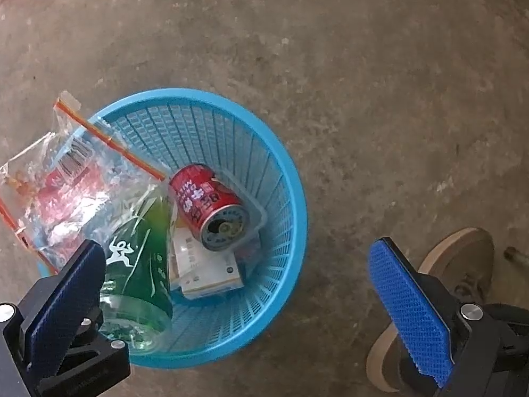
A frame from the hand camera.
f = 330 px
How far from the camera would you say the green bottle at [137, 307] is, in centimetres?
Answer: Approximately 18.0 centimetres.
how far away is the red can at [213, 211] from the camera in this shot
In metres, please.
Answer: I'd estimate 0.274 metres.
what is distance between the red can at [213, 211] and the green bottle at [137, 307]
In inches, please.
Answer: I get 4.4 inches.
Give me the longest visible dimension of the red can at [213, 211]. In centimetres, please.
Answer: Roughly 8.5 centimetres at its longest.
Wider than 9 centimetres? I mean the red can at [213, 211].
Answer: No.
